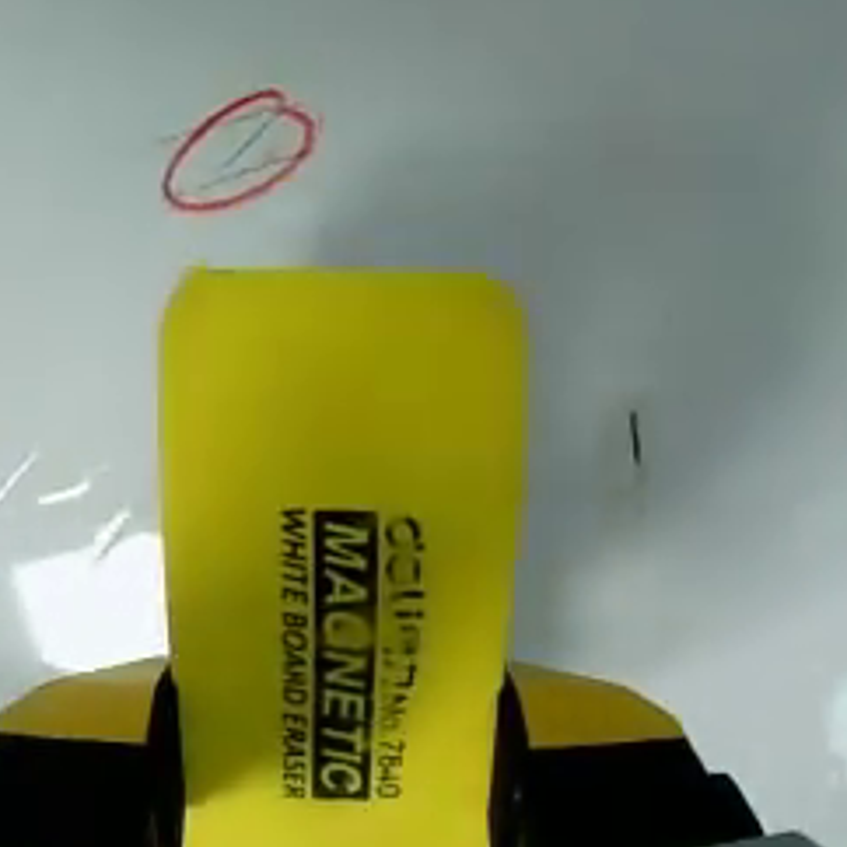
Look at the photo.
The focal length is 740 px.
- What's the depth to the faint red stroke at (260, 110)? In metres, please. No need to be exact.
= 0.15
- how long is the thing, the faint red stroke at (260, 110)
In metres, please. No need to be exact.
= 0.04
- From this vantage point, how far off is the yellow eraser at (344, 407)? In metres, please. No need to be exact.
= 0.09
